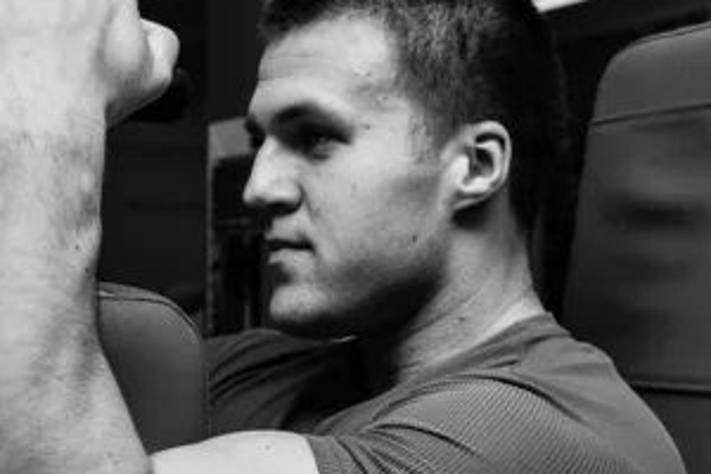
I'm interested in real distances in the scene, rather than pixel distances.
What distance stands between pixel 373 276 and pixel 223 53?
3447 millimetres

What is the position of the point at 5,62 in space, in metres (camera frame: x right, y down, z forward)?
(-0.21, -0.10, 0.85)

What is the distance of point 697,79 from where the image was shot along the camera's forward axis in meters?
1.17

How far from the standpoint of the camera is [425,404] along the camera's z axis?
99cm

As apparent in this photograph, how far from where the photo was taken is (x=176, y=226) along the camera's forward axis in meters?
9.26

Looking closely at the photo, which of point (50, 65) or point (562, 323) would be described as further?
point (562, 323)

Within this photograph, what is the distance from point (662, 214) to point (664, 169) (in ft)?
0.12

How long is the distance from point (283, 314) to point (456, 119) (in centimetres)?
21

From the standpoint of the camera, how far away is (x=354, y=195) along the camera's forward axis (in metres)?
1.14

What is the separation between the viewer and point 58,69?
0.86 m

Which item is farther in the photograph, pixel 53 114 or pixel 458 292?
pixel 458 292

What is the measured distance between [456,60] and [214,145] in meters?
2.21

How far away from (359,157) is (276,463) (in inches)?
12.5

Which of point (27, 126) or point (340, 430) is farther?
point (340, 430)

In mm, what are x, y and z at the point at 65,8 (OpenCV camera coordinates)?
(-177, -139, 877)

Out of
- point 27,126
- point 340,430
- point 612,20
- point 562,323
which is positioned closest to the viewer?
point 27,126

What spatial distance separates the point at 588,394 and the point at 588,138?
12.8 inches

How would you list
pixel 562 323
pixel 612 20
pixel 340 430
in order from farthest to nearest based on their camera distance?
pixel 612 20 > pixel 562 323 > pixel 340 430

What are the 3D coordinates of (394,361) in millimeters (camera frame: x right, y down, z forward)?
(34, 107, 1236)

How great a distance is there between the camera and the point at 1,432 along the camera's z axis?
2.67ft

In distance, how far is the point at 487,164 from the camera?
120 centimetres

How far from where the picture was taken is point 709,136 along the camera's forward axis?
3.73 ft

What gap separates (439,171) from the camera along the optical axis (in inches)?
46.5
